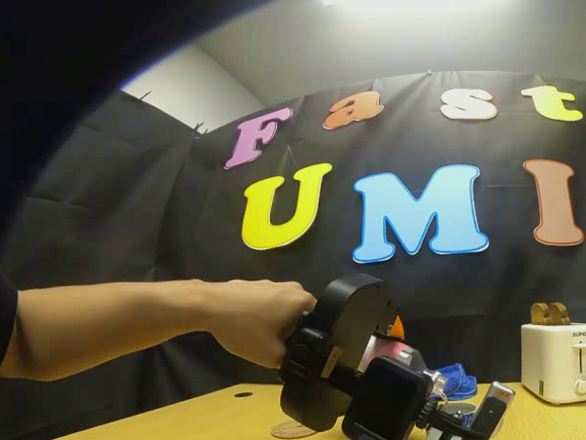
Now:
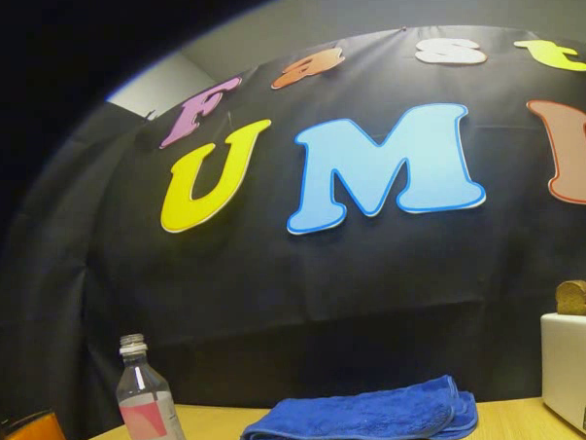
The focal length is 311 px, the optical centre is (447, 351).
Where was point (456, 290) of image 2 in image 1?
[467, 306]
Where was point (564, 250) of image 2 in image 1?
[542, 280]
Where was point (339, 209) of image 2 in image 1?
[390, 248]
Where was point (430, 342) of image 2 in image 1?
[448, 340]
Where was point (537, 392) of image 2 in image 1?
[518, 375]
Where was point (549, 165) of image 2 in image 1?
[536, 216]
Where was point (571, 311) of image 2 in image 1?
[538, 322]
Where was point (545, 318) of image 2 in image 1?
[523, 327]
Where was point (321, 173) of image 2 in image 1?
[376, 218]
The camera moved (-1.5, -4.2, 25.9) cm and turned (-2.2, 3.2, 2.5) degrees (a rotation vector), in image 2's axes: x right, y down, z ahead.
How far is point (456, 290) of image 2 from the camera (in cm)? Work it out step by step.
In image 1: (467, 306)
Lens distortion: too large to triangulate
Depth ≈ 50.3 cm
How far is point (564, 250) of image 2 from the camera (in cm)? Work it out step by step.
In image 1: (542, 280)
Lens distortion: too large to triangulate
Depth ≈ 49.6 cm
